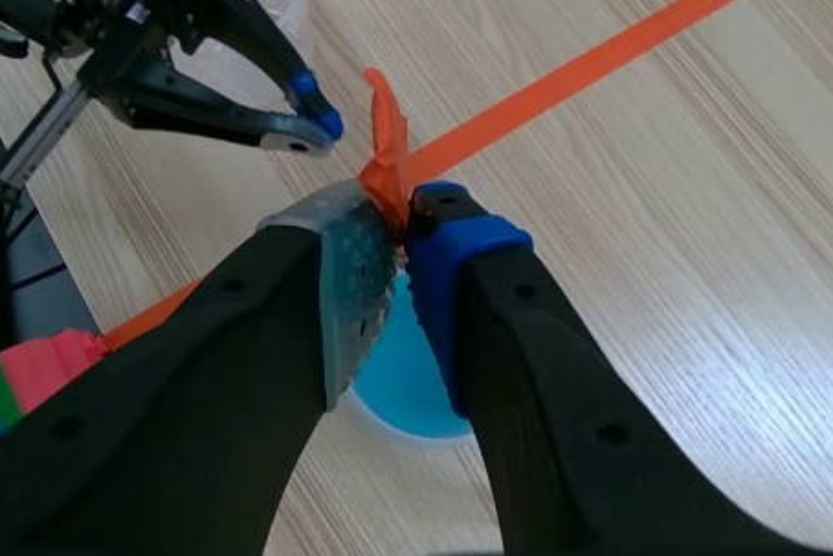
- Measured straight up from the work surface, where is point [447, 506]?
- Point [447, 506] is 0 mm above the work surface.
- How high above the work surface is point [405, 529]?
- Point [405, 529] is 0 mm above the work surface.
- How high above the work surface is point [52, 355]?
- Relative to the work surface, the height of point [52, 355] is 33 mm.
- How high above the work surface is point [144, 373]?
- Measured up from the work surface, point [144, 373] is at 323 mm.
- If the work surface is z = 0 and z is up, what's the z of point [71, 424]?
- Point [71, 424] is 328 mm above the work surface.
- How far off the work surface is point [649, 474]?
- Point [649, 474] is 335 mm above the work surface.
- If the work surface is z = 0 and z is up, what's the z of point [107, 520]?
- Point [107, 520] is 330 mm above the work surface.
